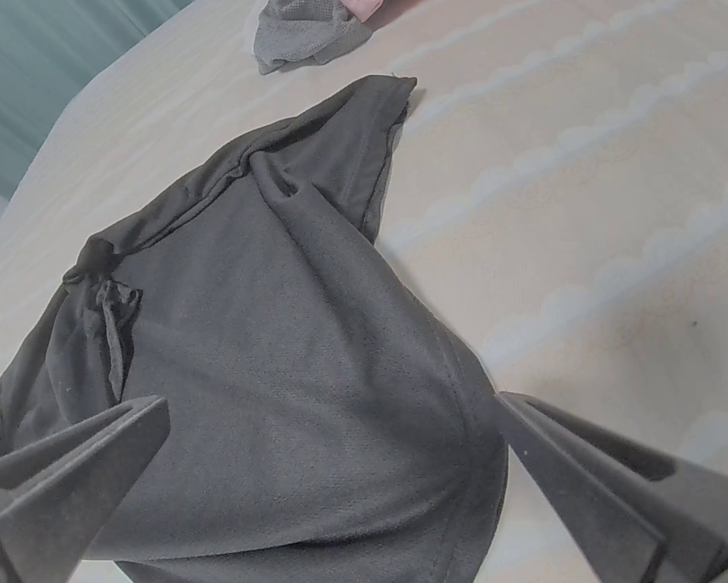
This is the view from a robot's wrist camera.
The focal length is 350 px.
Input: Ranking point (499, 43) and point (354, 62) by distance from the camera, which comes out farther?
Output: point (354, 62)
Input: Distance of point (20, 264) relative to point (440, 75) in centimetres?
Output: 68.5
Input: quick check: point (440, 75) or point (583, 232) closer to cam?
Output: point (583, 232)
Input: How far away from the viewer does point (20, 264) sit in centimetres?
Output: 43.8
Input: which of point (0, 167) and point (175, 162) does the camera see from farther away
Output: point (0, 167)
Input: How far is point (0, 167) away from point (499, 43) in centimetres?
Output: 271.2
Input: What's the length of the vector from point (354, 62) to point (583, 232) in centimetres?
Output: 24.6
